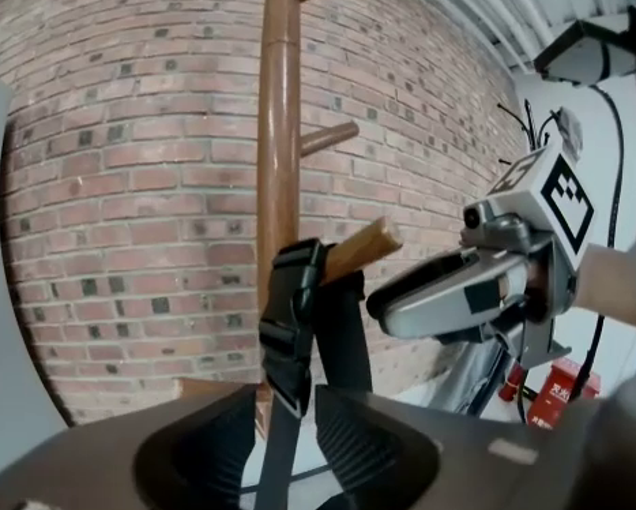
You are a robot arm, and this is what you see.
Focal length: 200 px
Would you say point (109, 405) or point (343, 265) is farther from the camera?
Point (109, 405).

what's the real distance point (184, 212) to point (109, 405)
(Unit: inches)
24.7 inches.

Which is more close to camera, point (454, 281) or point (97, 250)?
Point (454, 281).

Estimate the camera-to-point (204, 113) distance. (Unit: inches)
15.0 inches.

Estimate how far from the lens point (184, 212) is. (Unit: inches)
15.5 inches.

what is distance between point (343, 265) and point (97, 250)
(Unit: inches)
21.1 inches.

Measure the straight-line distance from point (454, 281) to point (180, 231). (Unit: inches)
18.8 inches.

